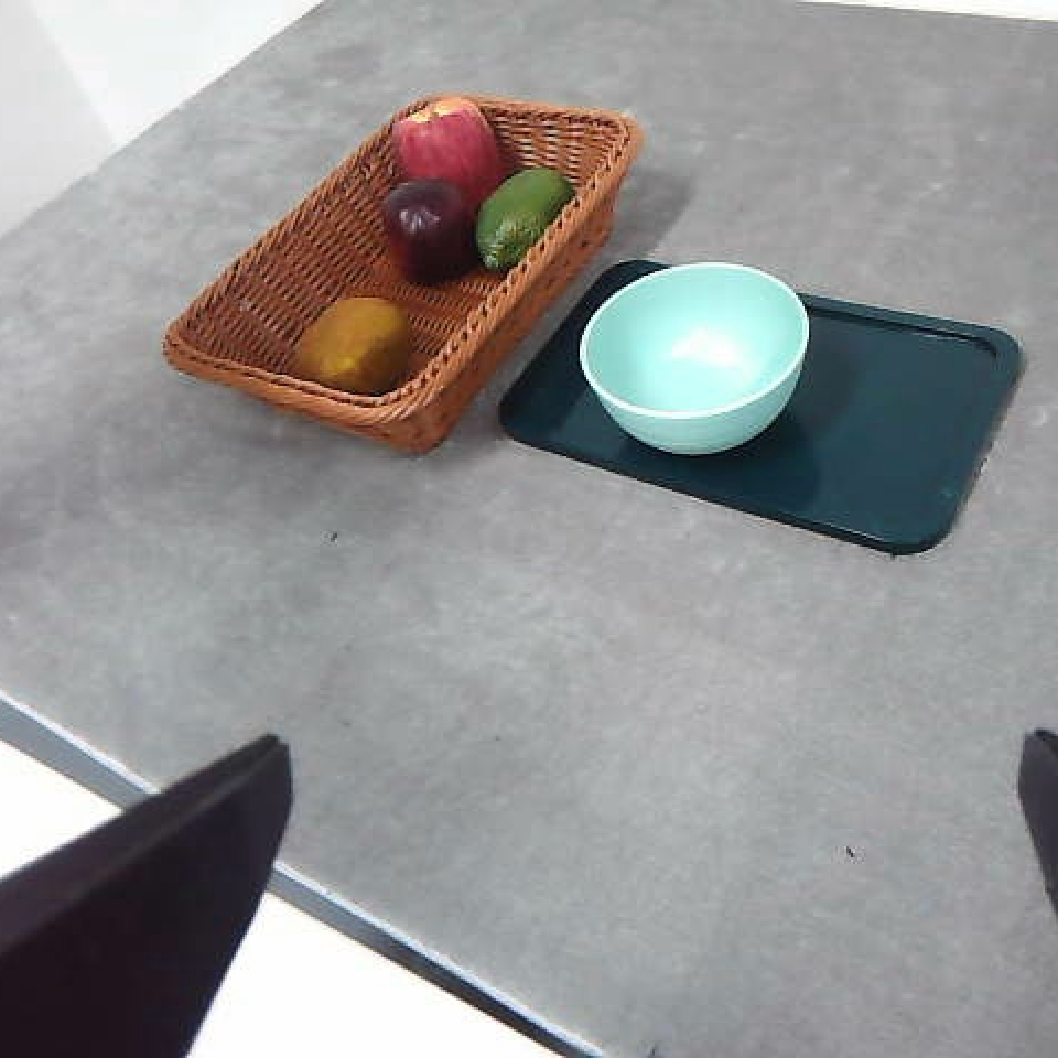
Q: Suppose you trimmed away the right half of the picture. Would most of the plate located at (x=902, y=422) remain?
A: no
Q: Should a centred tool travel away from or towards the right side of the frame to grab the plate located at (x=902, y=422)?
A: towards
